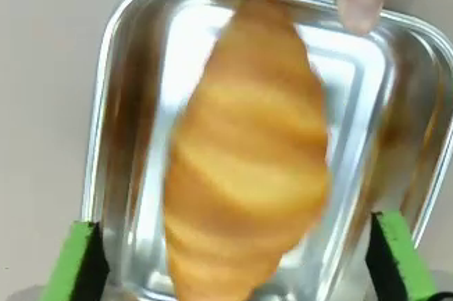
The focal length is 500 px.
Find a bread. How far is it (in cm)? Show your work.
Location: (245, 154)
Edge pixels: (170, 154), (328, 167)
Size in the image = √((328 - 170)² + (167 - 154)²) = 159 px
Physical size ≈ 6.1 cm
Distance = focal length · physical size / size in the image = 500 · 6.1 / 159 = 19.2 cm
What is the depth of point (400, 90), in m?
0.20
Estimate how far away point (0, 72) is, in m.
0.23
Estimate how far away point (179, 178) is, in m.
0.19
